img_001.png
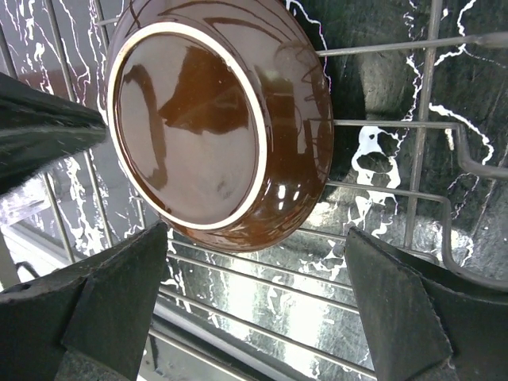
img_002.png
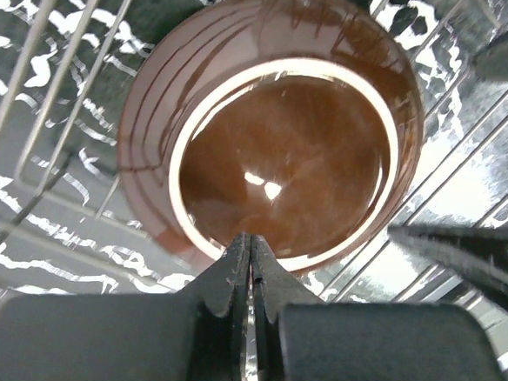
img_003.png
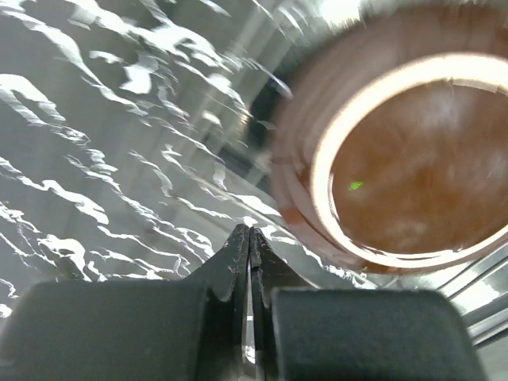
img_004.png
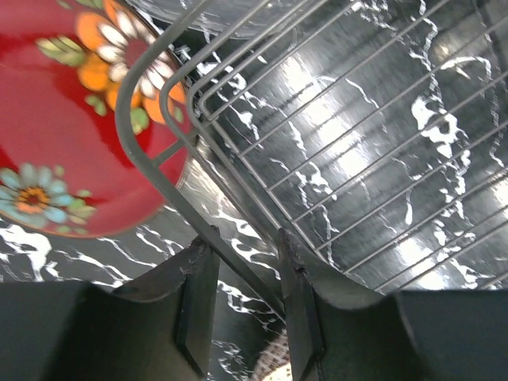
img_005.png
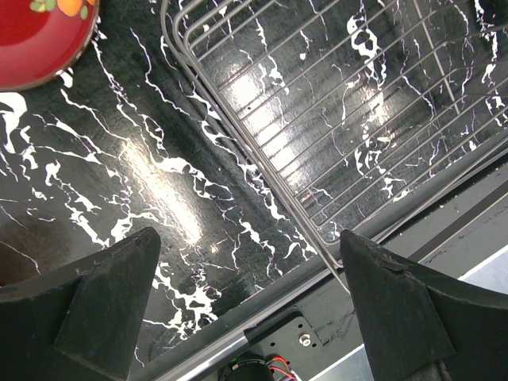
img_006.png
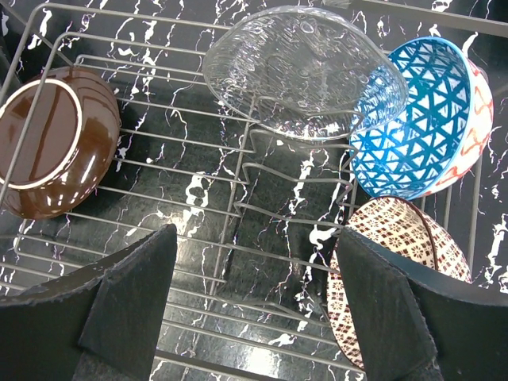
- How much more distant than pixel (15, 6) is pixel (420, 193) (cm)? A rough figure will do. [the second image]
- ~8 centimeters
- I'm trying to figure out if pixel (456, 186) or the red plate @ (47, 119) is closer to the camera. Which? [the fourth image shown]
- The red plate @ (47, 119)
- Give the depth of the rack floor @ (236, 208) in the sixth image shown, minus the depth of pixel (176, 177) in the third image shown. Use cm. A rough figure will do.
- 9 centimeters
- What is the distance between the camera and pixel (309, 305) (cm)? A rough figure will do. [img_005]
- ~38 centimeters
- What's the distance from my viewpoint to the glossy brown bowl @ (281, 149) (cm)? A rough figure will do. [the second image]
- ~16 centimeters
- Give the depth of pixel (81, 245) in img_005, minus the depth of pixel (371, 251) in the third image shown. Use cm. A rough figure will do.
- 12 centimeters
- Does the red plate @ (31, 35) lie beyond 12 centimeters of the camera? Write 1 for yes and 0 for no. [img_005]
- 1
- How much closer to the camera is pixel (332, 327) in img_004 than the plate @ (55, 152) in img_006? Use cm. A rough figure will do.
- 22 centimeters
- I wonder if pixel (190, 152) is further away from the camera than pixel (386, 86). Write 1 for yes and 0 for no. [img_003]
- 1
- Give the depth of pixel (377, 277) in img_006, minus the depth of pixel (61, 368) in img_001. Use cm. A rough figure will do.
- 3 centimeters
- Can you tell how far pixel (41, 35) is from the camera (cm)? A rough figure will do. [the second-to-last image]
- ~23 centimeters
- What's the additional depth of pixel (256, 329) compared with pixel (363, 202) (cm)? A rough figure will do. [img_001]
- ~9 centimeters
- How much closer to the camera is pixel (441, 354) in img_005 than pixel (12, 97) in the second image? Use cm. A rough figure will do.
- 10 centimeters
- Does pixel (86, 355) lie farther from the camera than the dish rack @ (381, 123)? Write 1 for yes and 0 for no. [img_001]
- 0
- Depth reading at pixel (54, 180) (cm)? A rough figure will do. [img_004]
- ~21 centimeters
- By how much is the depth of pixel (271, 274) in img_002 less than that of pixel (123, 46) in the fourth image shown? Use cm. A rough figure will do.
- 9 centimeters
